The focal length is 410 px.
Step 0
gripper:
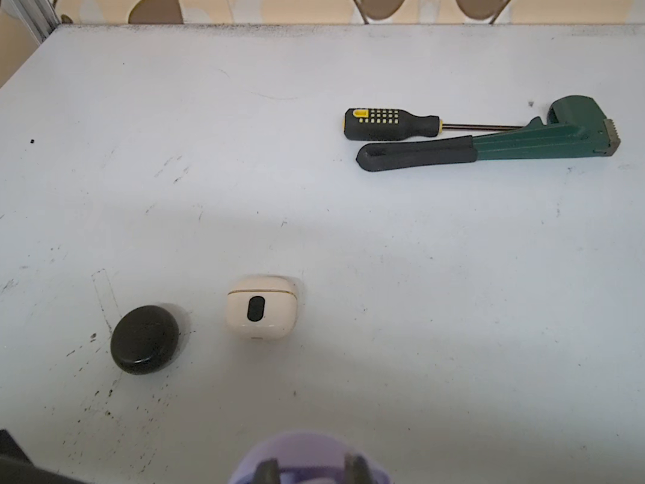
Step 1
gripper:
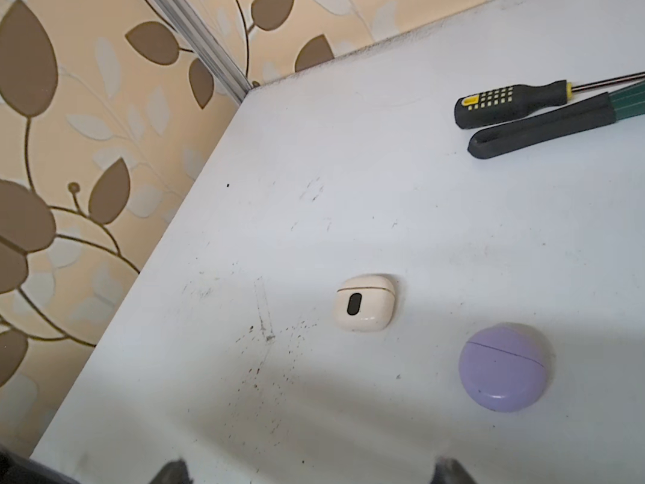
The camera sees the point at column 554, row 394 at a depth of 24.5 cm.
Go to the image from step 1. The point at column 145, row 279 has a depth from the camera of 61.9 cm.
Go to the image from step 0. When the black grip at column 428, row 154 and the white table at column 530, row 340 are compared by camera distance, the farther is the black grip.
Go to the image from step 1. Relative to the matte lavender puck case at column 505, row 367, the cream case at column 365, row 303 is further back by 7.9 cm.
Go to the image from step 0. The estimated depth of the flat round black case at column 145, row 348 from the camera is 28.8 cm.
